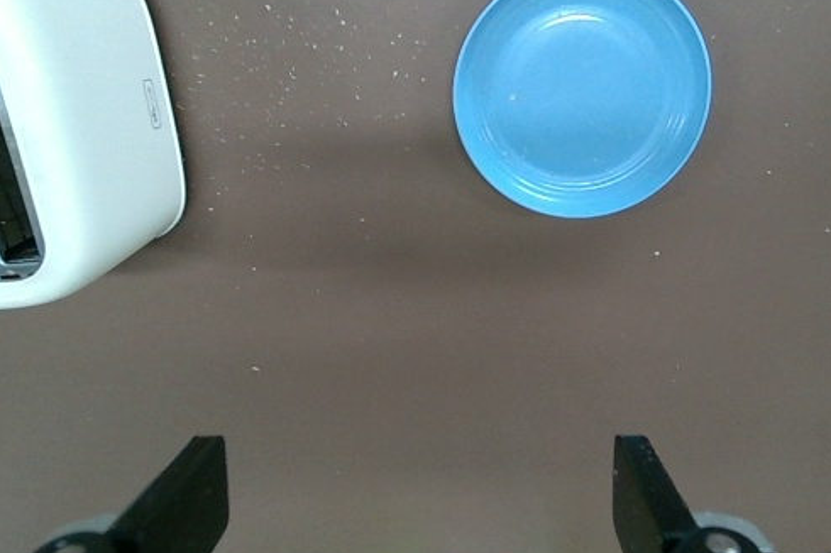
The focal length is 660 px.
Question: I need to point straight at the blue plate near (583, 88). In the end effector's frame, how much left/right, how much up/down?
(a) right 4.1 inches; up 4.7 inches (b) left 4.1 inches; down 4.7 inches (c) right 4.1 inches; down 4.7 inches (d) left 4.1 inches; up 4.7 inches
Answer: (a)

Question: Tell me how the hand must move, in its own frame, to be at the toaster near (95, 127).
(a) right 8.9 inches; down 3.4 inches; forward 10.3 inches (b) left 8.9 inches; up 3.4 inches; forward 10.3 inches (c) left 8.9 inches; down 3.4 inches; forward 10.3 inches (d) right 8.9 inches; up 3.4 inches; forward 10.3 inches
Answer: (b)

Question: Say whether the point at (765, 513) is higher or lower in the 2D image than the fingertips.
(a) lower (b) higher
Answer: (a)

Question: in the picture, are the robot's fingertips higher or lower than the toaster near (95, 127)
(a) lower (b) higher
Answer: (a)

